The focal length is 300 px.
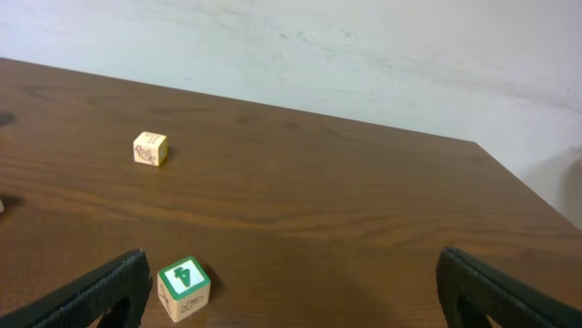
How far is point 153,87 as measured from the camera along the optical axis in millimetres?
552

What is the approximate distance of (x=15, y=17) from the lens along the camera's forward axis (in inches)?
20.50

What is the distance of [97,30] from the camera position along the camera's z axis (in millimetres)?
538

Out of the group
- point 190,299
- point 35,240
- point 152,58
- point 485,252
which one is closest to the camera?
point 190,299

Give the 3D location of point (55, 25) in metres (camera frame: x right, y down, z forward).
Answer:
(-0.421, -0.249, 0.530)

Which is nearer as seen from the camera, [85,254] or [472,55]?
[85,254]

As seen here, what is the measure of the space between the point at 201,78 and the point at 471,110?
1.943 feet

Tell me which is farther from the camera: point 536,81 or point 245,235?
point 536,81

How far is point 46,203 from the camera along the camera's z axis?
0.285m

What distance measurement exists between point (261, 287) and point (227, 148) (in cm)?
22.6

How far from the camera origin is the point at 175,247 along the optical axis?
0.278m

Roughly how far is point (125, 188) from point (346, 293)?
10.15 inches

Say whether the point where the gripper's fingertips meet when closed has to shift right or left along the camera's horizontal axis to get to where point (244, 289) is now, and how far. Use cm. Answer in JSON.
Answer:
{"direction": "left", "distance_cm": 3.9}

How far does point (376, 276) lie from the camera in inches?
11.88

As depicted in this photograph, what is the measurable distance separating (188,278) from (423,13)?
0.590 metres

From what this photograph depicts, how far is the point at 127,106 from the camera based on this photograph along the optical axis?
47.3cm

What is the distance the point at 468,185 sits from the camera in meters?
0.512

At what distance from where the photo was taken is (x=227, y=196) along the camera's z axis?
353 millimetres

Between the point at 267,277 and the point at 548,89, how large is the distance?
0.745 metres

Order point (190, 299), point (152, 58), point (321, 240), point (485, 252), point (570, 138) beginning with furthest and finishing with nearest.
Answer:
point (570, 138)
point (152, 58)
point (485, 252)
point (321, 240)
point (190, 299)

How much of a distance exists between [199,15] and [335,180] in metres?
0.388

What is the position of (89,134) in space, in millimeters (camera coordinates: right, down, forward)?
(-265, -38, 391)

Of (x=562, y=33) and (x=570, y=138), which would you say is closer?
(x=562, y=33)

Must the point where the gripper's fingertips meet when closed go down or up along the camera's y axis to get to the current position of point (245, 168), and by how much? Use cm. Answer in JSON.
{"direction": "up", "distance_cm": 2.7}

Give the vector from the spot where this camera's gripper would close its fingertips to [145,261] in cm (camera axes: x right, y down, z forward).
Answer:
(-4.6, -0.3, 0.0)

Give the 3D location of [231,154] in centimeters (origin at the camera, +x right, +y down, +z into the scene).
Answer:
(-8.2, -1.2, 42.6)

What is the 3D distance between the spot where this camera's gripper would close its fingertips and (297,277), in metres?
0.201
